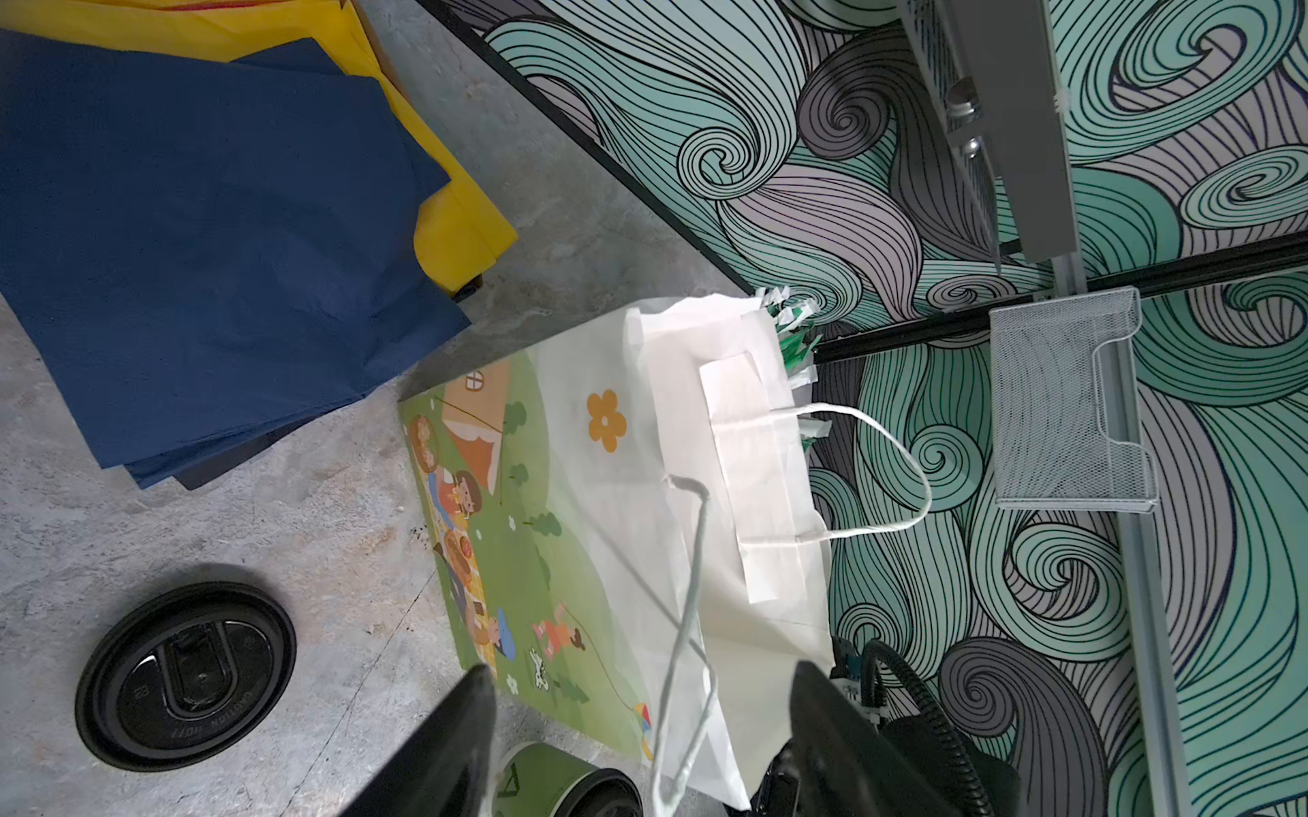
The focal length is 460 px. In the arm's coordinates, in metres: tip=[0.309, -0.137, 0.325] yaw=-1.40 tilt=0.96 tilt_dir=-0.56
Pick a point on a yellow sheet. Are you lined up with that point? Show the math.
Yellow sheet: pixel (465, 233)
Where the gripper would land, going straight down: (321, 567)
Error right in the image ≈ 0.055 m
Error up in the image ≈ 0.230 m
Image right, in the arm's axes = (cos(yaw), sin(yaw)) = (cos(-1.40), sin(-1.40)) = (0.170, -0.985)
Image up, in the arm's axes = (-sin(yaw), cos(yaw)) = (0.985, 0.170)
Move = error right · image right + error up · image up = 0.055 · (0.170, -0.985) + 0.230 · (0.985, 0.170) = (0.236, -0.015) m
Goal = tip + move = (0.309, -0.137) + (0.236, -0.015) = (0.545, -0.152) m
Distance to move = √(0.236² + (-0.015)²) = 0.236 m
Lined up (within 0.02 m)? 0.236 ≥ 0.02, so no
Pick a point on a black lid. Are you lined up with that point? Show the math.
Black lid: pixel (188, 670)
Where the gripper would land, going straight down: (321, 567)
Error right in the image ≈ -0.061 m
Error up in the image ≈ -0.045 m
Image right, in the arm's axes = (cos(yaw), sin(yaw)) = (cos(-1.40), sin(-1.40)) = (0.170, -0.985)
Image up, in the arm's axes = (-sin(yaw), cos(yaw)) = (0.985, 0.170)
Move = error right · image right + error up · image up = -0.061 · (0.170, -0.985) + (-0.045) · (0.985, 0.170) = (-0.055, 0.052) m
Goal = tip + move = (0.309, -0.137) + (-0.055, 0.052) = (0.254, -0.085) m
Distance to move = √((-0.055)² + 0.052²) = 0.076 m
Lined up (within 0.02 m)? 0.076 ≥ 0.02, so no
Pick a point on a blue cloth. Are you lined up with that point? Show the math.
Blue cloth: pixel (220, 293)
Where the gripper would land, going straight down: (321, 567)
Error right in the image ≈ -0.072 m
Error up in the image ≈ 0.139 m
Image right, in the arm's axes = (cos(yaw), sin(yaw)) = (cos(-1.40), sin(-1.40)) = (0.170, -0.985)
Image up, in the arm's axes = (-sin(yaw), cos(yaw)) = (0.985, 0.170)
Move = error right · image right + error up · image up = -0.072 · (0.170, -0.985) + 0.139 · (0.985, 0.170) = (0.125, 0.095) m
Goal = tip + move = (0.309, -0.137) + (0.125, 0.095) = (0.434, -0.042) m
Distance to move = √(0.125² + 0.095²) = 0.157 m
Lined up (within 0.02 m)? 0.157 ≥ 0.02, so no
